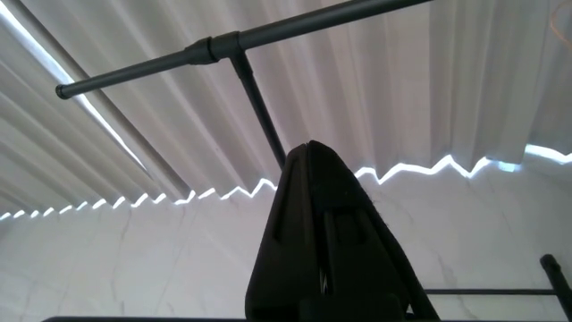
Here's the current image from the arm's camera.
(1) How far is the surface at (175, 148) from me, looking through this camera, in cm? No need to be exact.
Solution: 151 cm
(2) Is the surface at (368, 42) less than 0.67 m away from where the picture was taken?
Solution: No
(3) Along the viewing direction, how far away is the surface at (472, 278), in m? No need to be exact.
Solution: 1.10 m
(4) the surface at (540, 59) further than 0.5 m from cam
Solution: Yes
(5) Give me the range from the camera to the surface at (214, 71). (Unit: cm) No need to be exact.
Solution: 116 cm
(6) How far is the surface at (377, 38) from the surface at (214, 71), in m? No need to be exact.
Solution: 0.62 m
